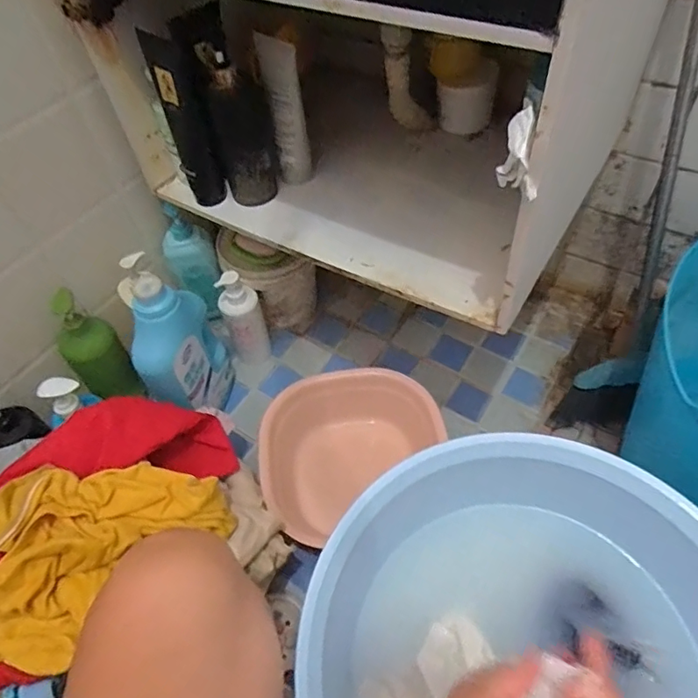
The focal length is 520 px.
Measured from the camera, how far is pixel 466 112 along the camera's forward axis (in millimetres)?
785

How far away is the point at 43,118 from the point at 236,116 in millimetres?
289

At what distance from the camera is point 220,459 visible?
718mm

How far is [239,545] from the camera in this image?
60.4cm

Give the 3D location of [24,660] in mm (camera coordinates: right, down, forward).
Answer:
(-311, 299, 500)

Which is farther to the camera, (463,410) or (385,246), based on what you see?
(463,410)

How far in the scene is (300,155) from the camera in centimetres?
74.8

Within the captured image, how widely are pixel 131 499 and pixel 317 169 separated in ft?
1.758

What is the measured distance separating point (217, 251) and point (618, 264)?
2.411 feet

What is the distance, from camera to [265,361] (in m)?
1.003

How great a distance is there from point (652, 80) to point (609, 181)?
16.7 cm

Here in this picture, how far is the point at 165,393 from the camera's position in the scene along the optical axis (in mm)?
791

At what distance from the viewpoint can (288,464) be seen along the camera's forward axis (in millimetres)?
827

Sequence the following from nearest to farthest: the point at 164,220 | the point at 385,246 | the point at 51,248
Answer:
the point at 385,246 → the point at 51,248 → the point at 164,220

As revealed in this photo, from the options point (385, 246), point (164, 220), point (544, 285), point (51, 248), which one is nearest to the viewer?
point (385, 246)

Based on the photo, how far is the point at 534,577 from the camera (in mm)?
544

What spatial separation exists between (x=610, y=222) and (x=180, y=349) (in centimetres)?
76.0

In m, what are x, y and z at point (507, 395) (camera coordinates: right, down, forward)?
(0.283, 0.084, 0.931)

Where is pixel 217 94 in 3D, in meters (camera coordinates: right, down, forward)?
(-0.164, -0.319, 0.652)

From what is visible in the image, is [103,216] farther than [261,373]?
No

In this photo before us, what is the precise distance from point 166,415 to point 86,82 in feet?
1.622

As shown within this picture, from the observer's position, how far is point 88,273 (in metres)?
0.856

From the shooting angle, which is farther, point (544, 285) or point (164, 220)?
point (544, 285)
